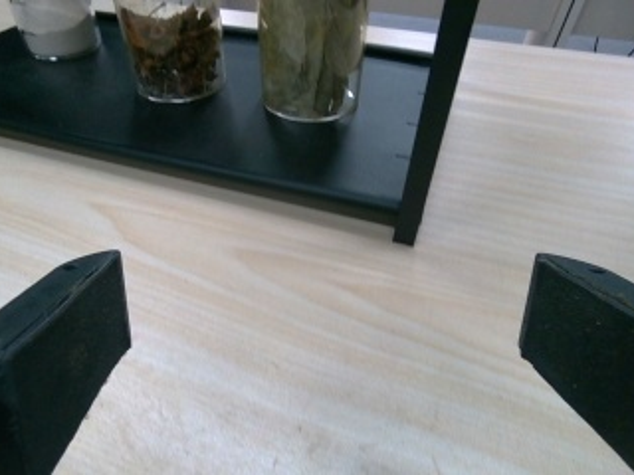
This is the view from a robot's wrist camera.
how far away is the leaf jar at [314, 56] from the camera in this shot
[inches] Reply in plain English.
Looks like 9.6 inches.
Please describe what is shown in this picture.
Two dark gripper fingers are open above a pale wood-grain surface, with a black rack behind them holding three clear containers of white, reddish-brown and green contents.
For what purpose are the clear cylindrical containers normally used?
They are normally used for storing dry goods such as herbs and spices.
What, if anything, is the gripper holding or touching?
Nothing; the gripper is empty.
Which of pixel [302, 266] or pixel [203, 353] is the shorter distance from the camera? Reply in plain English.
Pixel [203, 353], it seems.
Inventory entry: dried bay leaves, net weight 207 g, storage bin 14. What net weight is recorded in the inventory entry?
207 g
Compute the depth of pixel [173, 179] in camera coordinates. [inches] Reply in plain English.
The camera is 9.3 inches from pixel [173, 179].
